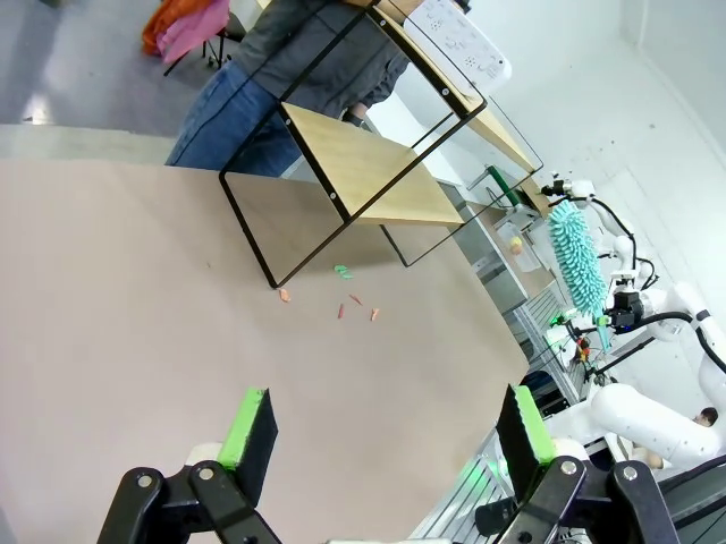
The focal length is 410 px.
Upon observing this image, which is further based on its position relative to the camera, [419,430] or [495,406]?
[495,406]

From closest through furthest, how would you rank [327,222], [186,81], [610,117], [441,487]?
[441,487], [327,222], [186,81], [610,117]

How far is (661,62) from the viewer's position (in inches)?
103.22

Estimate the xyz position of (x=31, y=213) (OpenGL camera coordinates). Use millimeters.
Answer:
(-381, 89, -340)

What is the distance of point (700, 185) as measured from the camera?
102.11 inches

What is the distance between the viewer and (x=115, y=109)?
1.65 m

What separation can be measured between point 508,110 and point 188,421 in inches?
155.81

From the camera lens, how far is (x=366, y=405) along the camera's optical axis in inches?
22.69

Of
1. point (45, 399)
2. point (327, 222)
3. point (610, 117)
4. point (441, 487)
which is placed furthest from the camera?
point (610, 117)

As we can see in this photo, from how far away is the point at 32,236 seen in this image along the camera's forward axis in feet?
1.09

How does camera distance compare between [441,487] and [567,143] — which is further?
[567,143]

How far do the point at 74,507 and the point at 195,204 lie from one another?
436 millimetres

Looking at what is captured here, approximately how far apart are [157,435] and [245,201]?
1.366ft

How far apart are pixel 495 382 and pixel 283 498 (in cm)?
66.2

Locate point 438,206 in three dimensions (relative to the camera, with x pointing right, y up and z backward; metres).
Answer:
(0.127, 0.163, -0.755)

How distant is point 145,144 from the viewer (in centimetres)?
171.7

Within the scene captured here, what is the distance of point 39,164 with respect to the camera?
1.219ft

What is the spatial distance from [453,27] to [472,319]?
755mm

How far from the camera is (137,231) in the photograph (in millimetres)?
449

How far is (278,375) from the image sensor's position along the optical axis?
495 millimetres

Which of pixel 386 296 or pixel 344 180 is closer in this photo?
pixel 344 180

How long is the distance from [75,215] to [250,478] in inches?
17.64

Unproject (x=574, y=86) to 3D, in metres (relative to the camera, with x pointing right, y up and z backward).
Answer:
(1.905, 1.937, -3.176)
